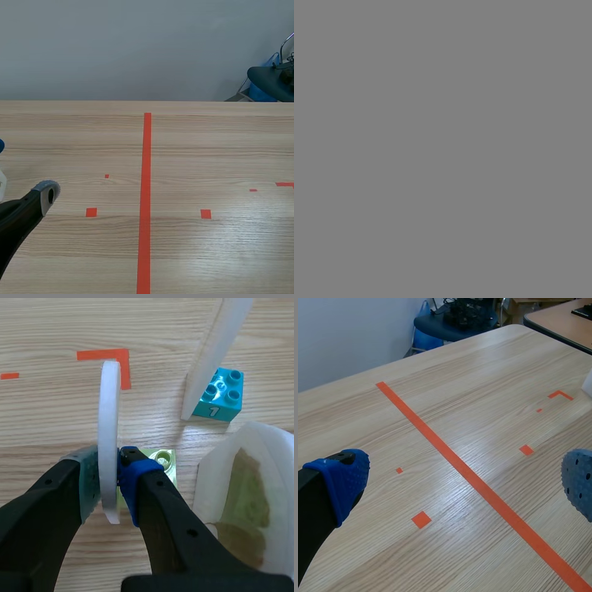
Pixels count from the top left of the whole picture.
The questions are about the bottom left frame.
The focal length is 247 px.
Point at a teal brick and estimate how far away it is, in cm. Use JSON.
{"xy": [220, 395], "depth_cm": 17.0}
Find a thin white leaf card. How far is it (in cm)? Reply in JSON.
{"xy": [108, 404], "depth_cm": 8.6}
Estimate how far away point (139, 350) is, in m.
0.207
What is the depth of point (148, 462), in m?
0.100
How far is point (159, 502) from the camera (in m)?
0.075
